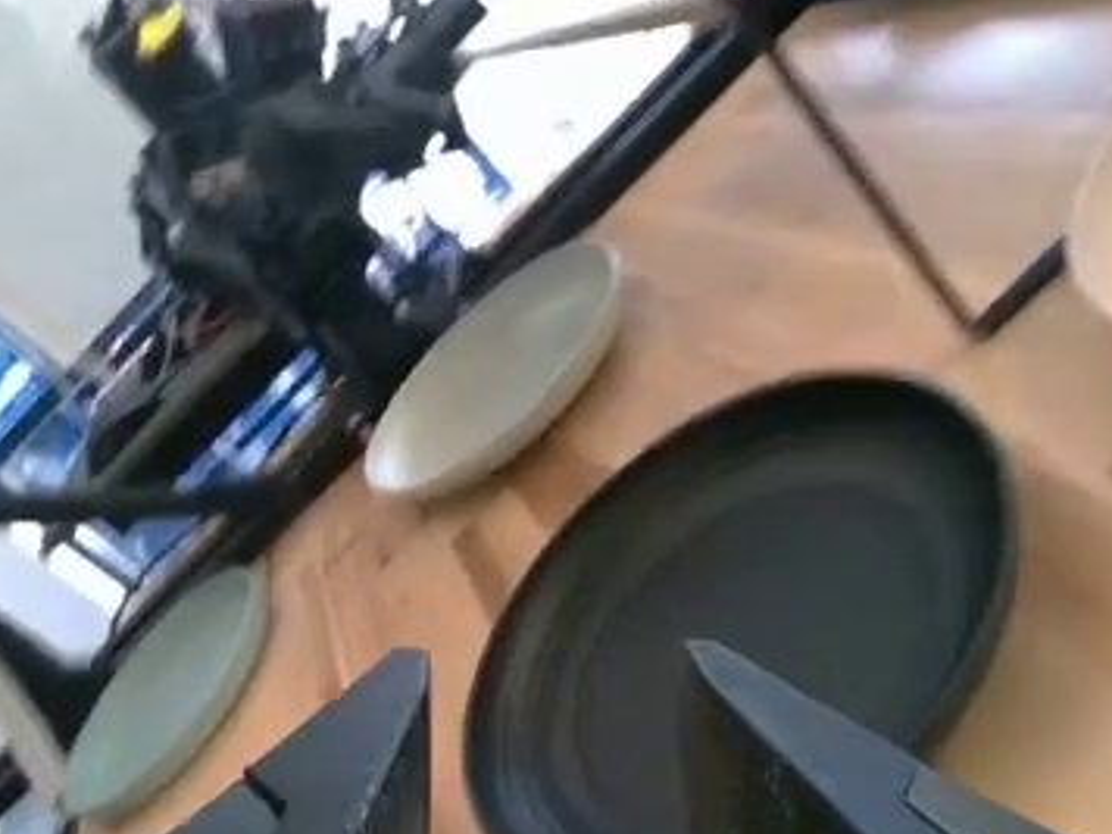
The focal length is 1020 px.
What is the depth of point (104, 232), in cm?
311.7
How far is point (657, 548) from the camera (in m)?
0.387
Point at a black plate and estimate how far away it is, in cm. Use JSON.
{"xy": [769, 626], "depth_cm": 32.7}
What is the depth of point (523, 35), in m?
0.489
